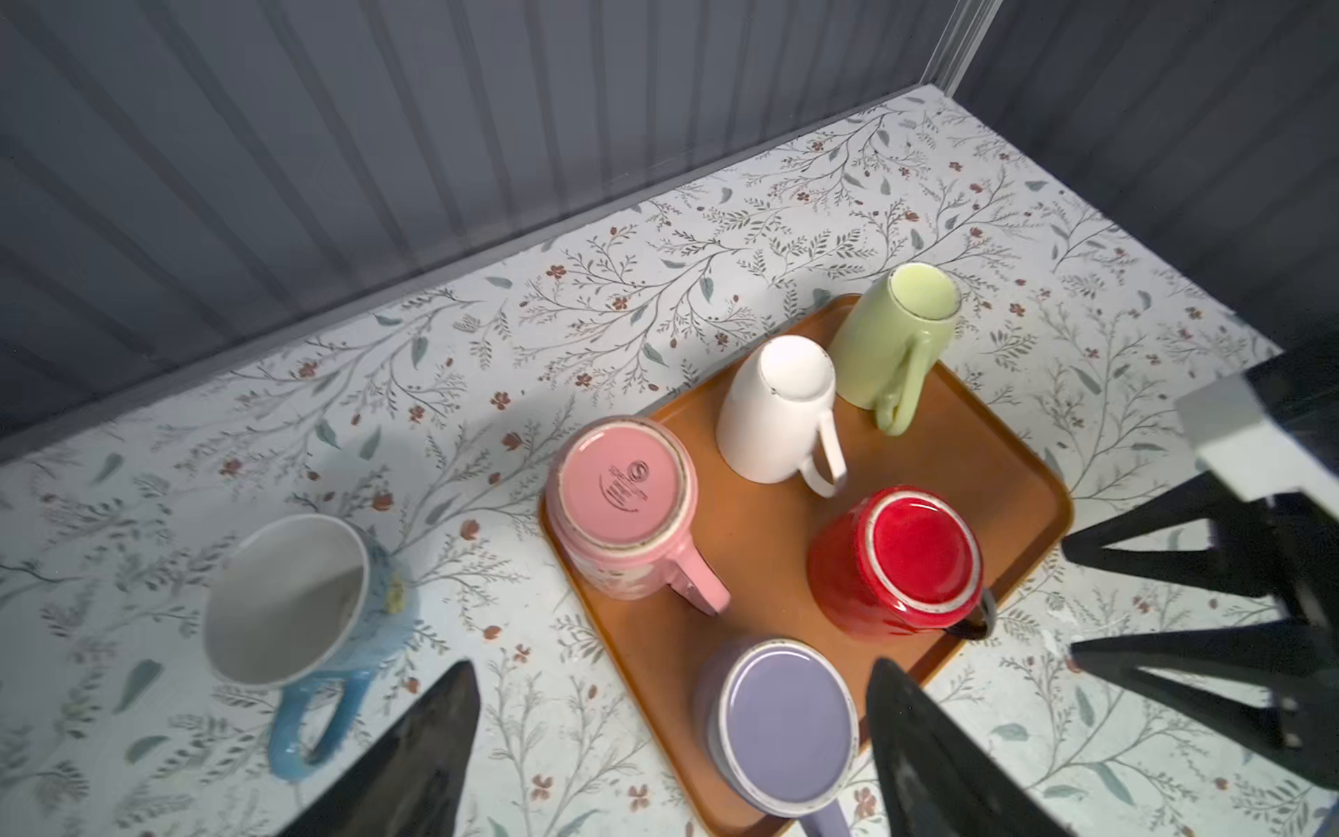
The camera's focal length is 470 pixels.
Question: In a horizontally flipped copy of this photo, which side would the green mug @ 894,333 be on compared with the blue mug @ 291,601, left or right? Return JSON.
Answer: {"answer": "left"}

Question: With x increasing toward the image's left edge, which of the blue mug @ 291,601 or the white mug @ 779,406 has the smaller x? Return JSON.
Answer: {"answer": "the white mug"}

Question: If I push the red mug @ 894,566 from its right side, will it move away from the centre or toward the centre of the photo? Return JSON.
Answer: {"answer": "toward the centre"}

